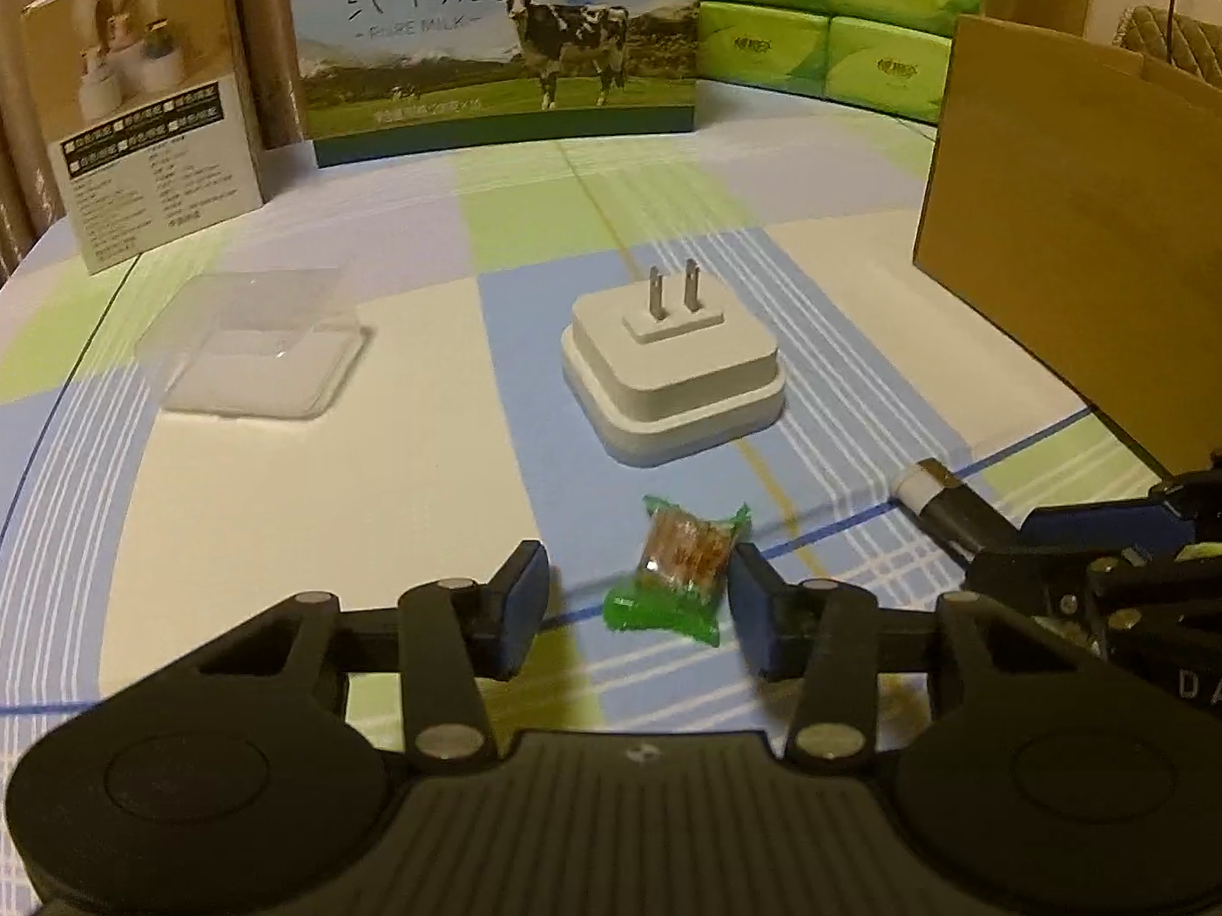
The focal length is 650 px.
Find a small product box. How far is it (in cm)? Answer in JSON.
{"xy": [149, 114], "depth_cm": 26.5}
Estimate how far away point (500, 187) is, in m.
0.35
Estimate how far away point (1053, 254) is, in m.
0.21
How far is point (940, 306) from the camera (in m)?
0.27
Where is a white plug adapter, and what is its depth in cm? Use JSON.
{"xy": [671, 367], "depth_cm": 18.9}
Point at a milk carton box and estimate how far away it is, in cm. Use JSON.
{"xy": [497, 10], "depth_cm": 34.5}
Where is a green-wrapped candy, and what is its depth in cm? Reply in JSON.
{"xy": [680, 571], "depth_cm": 15.5}
